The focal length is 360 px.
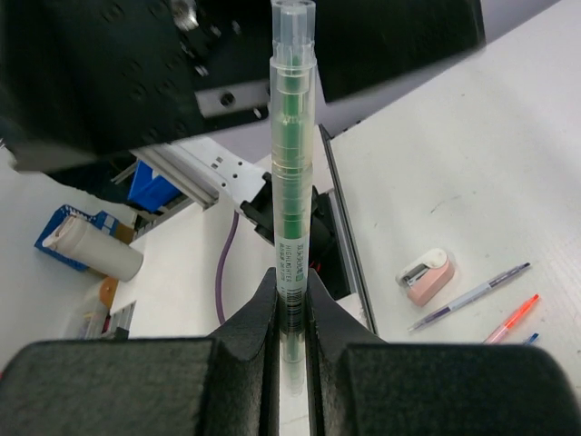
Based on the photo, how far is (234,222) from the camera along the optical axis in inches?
27.86

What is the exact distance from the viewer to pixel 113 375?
0.03m

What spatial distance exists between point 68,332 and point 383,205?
92.98 inches

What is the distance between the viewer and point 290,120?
7.7 centimetres

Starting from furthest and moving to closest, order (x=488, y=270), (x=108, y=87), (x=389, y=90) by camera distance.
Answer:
(x=389, y=90) → (x=488, y=270) → (x=108, y=87)

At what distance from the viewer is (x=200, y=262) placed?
71.7cm

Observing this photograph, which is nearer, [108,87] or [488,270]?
[108,87]

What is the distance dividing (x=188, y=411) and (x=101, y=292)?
2.55 metres

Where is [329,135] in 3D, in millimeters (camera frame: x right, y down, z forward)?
(67, -181, 738)

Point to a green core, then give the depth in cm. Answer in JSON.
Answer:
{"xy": [290, 154], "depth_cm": 8.2}

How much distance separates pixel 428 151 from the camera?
1.746ft

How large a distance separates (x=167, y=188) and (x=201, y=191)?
29.6 cm

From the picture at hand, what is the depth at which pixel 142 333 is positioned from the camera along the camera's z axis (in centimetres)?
70.2

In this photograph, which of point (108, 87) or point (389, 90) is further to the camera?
point (389, 90)

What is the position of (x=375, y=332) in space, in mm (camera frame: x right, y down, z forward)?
(94, 132, 429)

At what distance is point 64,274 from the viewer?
2.27 metres

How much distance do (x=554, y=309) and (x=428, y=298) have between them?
11.8cm

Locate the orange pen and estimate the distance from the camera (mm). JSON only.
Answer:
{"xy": [513, 318], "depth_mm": 345}

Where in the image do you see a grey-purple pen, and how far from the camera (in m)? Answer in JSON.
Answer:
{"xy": [467, 297], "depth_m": 0.380}

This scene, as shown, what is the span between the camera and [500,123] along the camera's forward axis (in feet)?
1.59
